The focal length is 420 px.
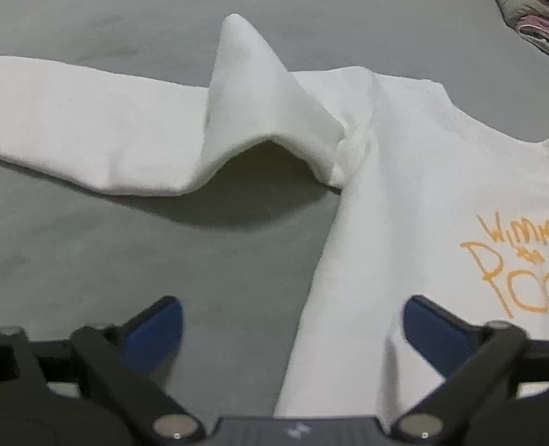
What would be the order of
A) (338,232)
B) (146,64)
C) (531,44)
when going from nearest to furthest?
(338,232), (146,64), (531,44)

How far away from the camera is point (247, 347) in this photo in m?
0.160

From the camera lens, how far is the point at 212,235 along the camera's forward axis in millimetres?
190

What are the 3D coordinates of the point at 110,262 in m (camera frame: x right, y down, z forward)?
(-0.070, 0.017, 0.167)

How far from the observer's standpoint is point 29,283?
0.149m

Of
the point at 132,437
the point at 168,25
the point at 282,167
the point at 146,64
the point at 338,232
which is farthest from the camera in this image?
the point at 168,25

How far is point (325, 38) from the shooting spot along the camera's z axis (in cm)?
36.0

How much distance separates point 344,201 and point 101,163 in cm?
12.6

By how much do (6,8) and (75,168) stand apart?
220mm

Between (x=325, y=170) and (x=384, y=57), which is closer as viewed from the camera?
(x=325, y=170)

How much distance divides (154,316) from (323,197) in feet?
0.415

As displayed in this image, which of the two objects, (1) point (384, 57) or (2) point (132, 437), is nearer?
(2) point (132, 437)

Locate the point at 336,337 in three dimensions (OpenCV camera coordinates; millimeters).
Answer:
(25, 47, 166)

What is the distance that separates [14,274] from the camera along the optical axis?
14.9 centimetres

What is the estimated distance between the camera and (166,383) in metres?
0.142

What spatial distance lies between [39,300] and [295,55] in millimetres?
267

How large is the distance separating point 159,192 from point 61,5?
23.5cm

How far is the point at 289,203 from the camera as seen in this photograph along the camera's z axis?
21.4 centimetres

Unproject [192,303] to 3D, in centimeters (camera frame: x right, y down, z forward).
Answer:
(-3.4, 3.3, 16.6)

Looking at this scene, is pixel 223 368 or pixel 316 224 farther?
pixel 316 224

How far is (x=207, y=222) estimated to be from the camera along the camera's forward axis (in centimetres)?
19.3

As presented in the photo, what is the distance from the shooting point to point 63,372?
0.284 ft

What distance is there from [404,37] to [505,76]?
0.527ft
